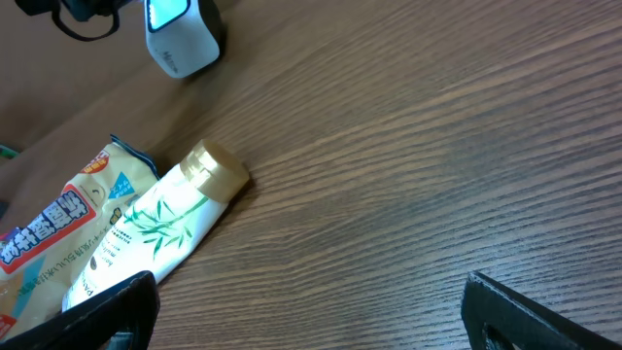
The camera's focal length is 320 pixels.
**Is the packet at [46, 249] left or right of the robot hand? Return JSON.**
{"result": "left"}

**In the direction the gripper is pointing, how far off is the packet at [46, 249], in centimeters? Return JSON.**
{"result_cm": 15.6}

